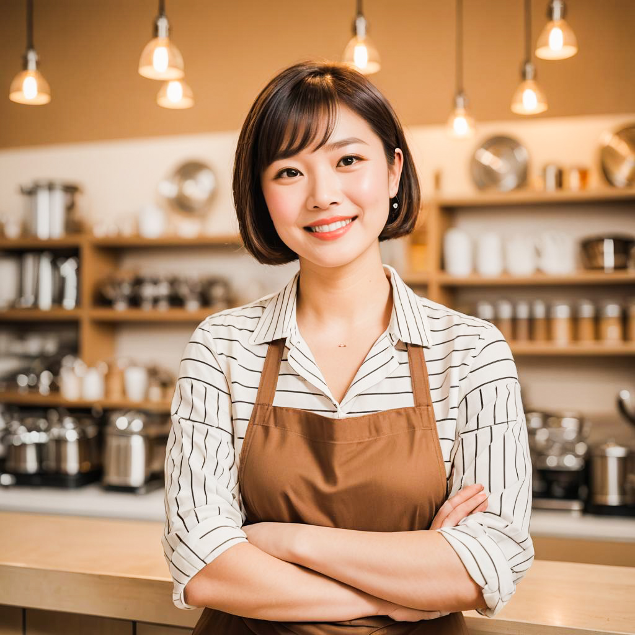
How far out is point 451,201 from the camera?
3959 millimetres

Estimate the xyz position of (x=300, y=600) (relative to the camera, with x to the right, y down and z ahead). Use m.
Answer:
(-0.03, 0.44, 1.17)

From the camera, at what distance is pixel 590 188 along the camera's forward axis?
384cm

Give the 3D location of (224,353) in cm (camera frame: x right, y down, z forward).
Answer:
(-17, 6, 134)

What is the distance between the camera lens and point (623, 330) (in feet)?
12.5

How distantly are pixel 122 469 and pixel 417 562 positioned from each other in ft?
8.72

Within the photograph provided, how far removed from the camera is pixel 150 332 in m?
4.73

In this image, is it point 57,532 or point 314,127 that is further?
point 57,532

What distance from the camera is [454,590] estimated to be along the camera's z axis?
44.8 inches

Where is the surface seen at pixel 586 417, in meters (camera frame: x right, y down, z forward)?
(1.46, 0.54, 4.04)

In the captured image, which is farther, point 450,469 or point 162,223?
point 162,223

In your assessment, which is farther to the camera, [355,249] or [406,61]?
[406,61]

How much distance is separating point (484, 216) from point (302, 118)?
315 centimetres

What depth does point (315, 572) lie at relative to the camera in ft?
3.93

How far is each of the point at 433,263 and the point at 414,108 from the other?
101cm

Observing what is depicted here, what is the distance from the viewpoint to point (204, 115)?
4.68 m

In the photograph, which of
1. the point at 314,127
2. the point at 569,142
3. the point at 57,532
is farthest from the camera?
the point at 569,142

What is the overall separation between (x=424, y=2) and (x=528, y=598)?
371 cm

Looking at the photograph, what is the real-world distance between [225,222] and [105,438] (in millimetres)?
1519

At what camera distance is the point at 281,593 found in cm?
117

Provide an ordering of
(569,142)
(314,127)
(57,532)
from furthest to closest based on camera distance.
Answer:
(569,142) → (57,532) → (314,127)

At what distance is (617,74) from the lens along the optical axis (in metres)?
4.08

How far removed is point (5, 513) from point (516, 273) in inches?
106
